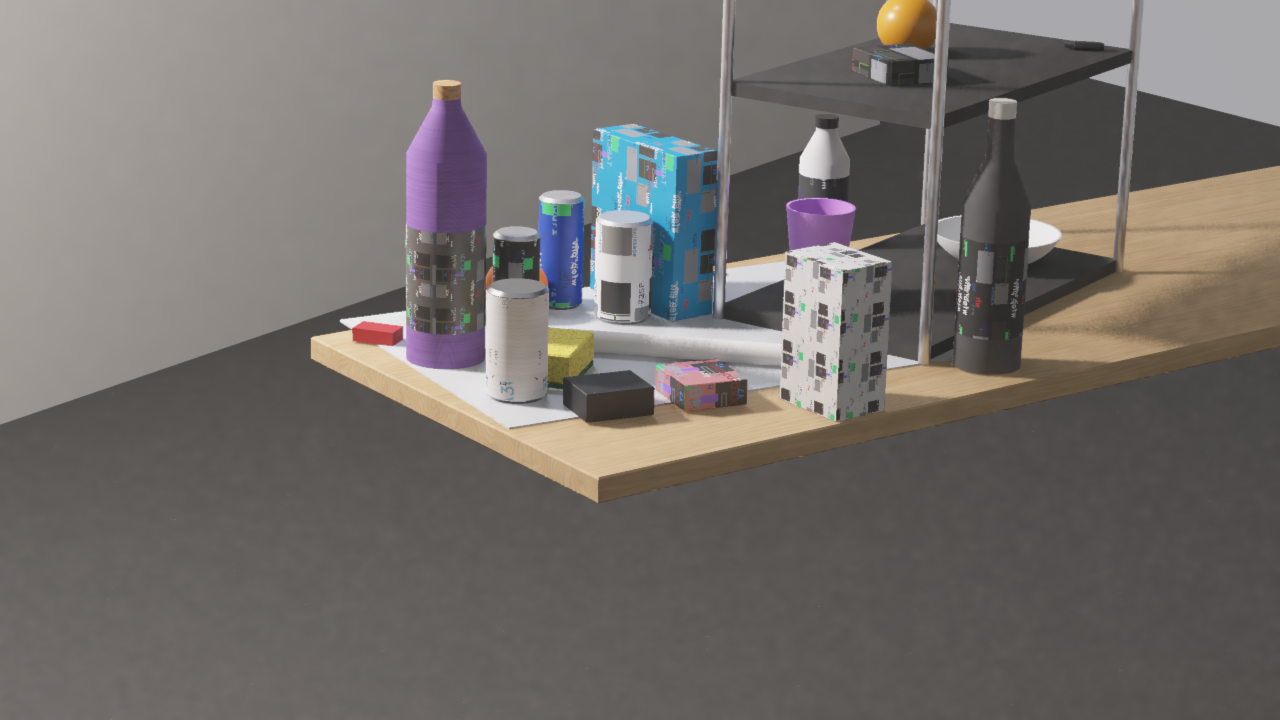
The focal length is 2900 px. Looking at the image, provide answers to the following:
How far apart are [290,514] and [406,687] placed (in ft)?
2.626

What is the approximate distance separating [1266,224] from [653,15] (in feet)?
11.813

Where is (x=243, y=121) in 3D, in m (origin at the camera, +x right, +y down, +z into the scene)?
(-0.836, -0.503, 6.109)

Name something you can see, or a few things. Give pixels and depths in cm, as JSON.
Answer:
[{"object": "plug", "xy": [1085, 46], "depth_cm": 353.4}]

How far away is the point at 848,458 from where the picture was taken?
5611 mm

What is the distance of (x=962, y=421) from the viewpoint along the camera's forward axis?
230.08 inches

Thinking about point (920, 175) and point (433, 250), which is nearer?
point (433, 250)

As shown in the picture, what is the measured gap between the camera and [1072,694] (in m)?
4.562

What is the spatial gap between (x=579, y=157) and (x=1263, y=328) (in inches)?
153.00

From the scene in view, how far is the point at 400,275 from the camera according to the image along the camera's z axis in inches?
262.27

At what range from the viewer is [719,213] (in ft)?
11.011

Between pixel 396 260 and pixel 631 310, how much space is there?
3.332 metres

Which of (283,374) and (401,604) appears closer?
(401,604)

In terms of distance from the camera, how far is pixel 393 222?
660.2 centimetres

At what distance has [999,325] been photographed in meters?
3.199

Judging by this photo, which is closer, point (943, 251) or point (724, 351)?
point (724, 351)

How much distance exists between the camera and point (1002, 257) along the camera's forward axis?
10.418 feet

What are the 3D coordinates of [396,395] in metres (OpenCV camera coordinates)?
(-0.266, 0.039, 3.161)
